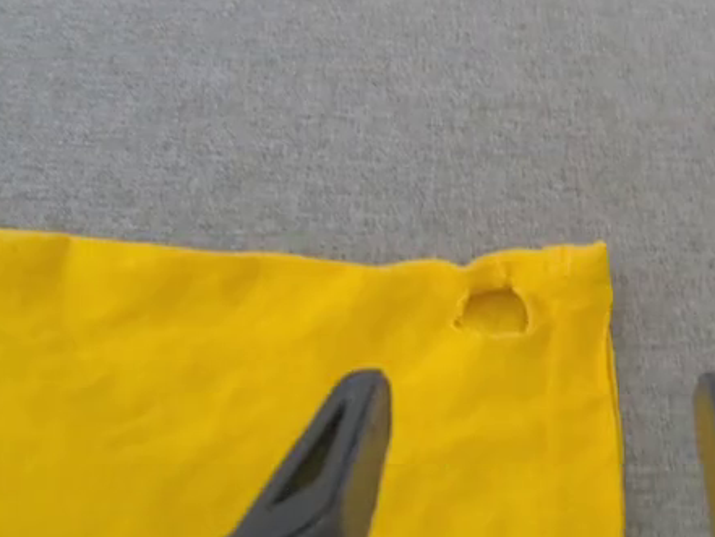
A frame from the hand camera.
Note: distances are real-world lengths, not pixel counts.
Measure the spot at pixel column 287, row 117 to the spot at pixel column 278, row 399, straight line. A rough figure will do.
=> 0.10 metres
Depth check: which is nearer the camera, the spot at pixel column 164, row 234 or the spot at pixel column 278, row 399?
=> the spot at pixel column 278, row 399
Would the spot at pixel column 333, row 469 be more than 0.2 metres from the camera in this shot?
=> no
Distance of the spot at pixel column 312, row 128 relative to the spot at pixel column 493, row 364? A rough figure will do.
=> 0.10 metres
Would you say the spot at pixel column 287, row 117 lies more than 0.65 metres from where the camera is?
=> no
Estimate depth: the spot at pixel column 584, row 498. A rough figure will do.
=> 0.18 metres
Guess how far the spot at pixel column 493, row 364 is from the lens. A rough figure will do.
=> 0.21 metres
